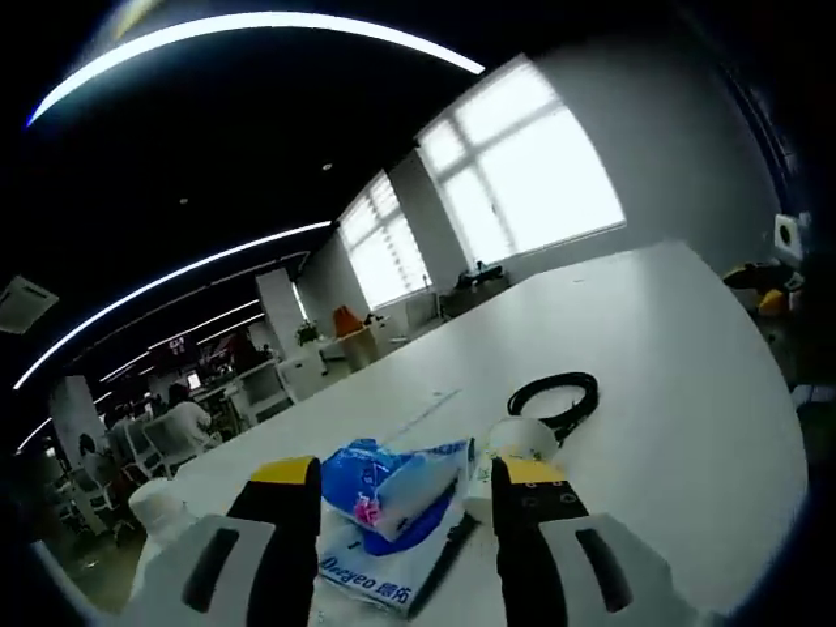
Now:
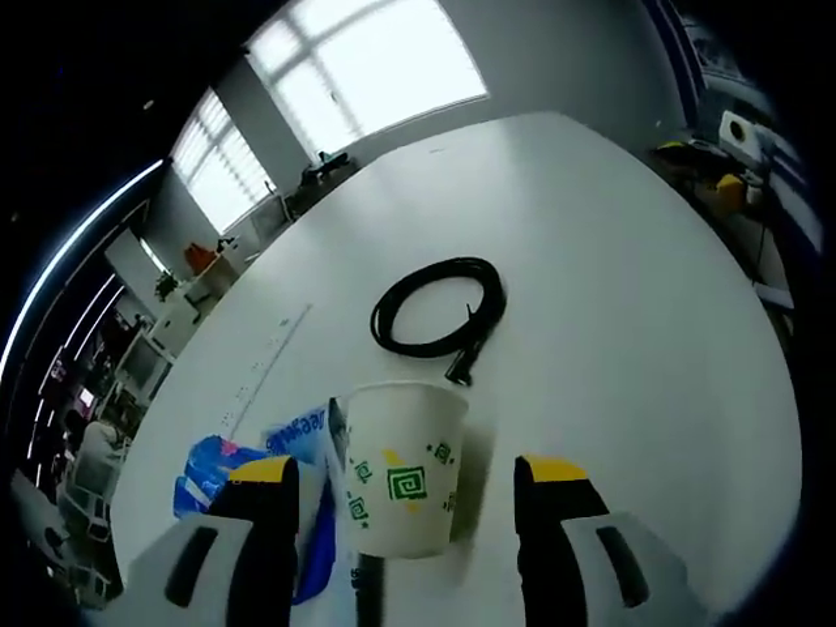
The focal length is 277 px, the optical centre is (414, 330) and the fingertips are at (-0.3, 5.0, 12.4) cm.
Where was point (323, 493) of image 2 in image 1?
[449, 485]
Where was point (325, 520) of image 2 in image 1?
[443, 500]
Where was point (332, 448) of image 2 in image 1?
[466, 463]
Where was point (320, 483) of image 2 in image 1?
[449, 480]
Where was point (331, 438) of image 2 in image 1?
[467, 458]
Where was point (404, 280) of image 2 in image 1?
[536, 382]
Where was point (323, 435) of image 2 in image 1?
[461, 455]
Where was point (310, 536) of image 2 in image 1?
[428, 506]
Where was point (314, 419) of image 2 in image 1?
[456, 447]
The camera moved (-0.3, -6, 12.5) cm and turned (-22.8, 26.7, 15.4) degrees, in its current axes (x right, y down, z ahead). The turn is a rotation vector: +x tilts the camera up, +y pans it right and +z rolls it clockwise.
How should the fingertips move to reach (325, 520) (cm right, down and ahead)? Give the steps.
Match in image 1: (443, 500)
Lens distortion: too large to triangulate
Estimated depth ~ 14.3 cm
Right of the camera ~ -5.8 cm
Down from the camera ~ 12.4 cm
Offset = (right, down, depth) - fingertips = (-5.8, 12.4, 14.3) - (-0.3, 5.0, 12.4) = (-5.5, 7.4, 1.9) cm
Would the fingertips close on that exact spot? no
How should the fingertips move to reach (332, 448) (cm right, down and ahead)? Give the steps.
Match in image 1: (466, 463)
Lens distortion: small
With the camera's turn undone = (466, 463) rotated by (22.8, -26.7, -15.4) degrees = (352, 344)
Disparity in y = 344 - 448 = -104 px
Pixels from centre = 344 - 330 = 14 px
Depth = (focal length * move down - pixels from centre * move ahead) / disparity = (277 * (-6) - 14 * 12.5) / (-104) = (-1662 - 175) / (-104) = -1837 / (-104) = 17.7 cm
Right of the camera ~ -5.8 cm
Down from the camera ~ 8.4 cm
Offset = (right, down, depth) - fingertips = (-5.8, 8.4, 17.7) - (-0.3, 5.0, 12.4) = (-5.5, 3.4, 5.3) cm
Would the fingertips close on that exact spot? no
